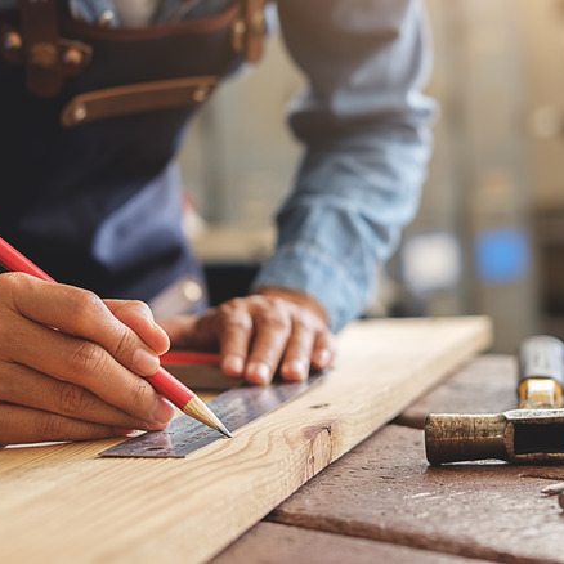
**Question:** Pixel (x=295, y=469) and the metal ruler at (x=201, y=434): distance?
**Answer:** roughly 2.2 inches

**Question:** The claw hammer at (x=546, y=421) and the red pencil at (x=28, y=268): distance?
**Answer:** roughly 10.1 inches

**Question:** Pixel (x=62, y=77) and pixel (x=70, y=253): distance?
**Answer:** roughly 5.1 inches

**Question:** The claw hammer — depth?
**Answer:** roughly 22.6 inches

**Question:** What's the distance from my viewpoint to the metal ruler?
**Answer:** roughly 23.3 inches

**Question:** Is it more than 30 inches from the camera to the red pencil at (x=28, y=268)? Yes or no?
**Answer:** no

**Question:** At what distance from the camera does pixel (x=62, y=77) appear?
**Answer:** roughly 29.7 inches

